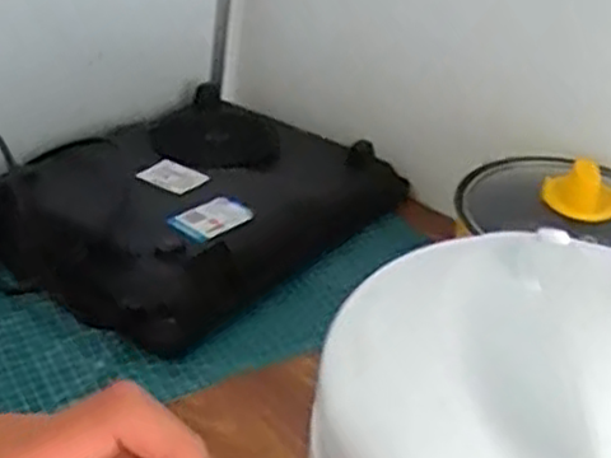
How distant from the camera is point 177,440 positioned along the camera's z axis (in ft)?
0.86

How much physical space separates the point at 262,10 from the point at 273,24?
0.089 ft

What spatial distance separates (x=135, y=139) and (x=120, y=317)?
22.1 centimetres

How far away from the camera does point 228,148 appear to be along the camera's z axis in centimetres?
84.5

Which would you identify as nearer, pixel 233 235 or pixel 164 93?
pixel 233 235

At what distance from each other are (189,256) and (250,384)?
0.364 feet

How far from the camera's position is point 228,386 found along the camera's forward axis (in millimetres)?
638

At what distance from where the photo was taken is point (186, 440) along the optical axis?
262 mm

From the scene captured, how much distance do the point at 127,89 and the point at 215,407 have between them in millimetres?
532

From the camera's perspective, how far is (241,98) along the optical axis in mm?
1023

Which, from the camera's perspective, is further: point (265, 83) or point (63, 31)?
point (265, 83)

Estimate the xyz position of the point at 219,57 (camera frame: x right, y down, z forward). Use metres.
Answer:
(-0.094, -0.188, 0.954)

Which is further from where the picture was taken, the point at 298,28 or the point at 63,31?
the point at 298,28

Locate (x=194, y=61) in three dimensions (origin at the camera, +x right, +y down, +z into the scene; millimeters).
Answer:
(-139, -209, 1085)

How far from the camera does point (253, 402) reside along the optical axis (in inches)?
24.52

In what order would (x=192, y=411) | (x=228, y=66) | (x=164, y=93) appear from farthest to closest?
(x=164, y=93) > (x=228, y=66) > (x=192, y=411)

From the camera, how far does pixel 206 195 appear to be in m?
0.78

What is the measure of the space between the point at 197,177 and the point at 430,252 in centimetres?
41.1

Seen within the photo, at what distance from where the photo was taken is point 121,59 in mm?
970

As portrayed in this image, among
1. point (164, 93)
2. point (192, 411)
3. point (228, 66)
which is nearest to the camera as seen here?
point (192, 411)

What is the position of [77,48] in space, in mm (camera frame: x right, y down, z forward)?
(-233, -184, 886)

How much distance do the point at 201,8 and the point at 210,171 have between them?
0.931 ft

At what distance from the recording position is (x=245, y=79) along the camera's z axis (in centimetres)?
101.2
